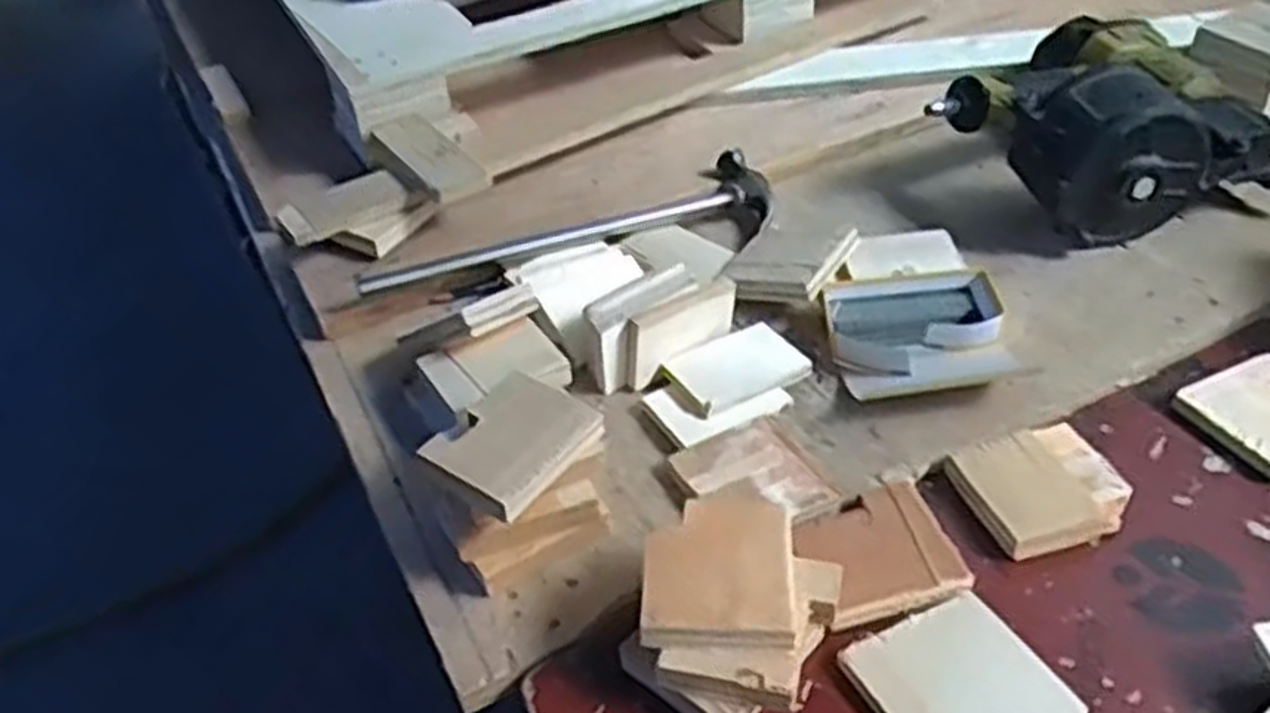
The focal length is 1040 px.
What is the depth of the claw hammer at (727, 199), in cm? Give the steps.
Edges: (360, 296), (746, 164)
Physical span parallel to the image plane ≈ 33.9 cm
Span in pixels = √((746 − 360)² + (296 − 164)²) = 408 px
Depth = focal length × physical span / span in pixels = 1040 × 33.9 / 408 = 86.4 cm
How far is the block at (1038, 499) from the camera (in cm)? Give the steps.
Edges: (943, 461), (1132, 492)
Physical span parallel to the image plane ≈ 12.2 cm
Span in pixels = √((1132 − 943)² + (492 − 461)²) = 192 px
Depth = focal length × physical span / span in pixels = 1040 × 12.2 / 192 = 66.1 cm
